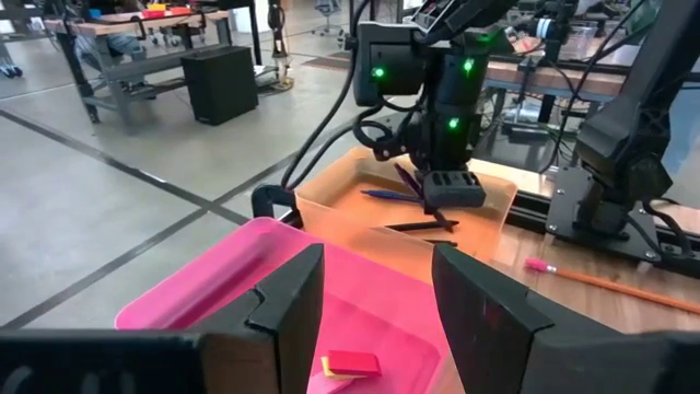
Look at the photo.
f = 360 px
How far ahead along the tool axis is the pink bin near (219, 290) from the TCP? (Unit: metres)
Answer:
About 0.243 m
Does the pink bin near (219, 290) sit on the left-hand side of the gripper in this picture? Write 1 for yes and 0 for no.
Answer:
1
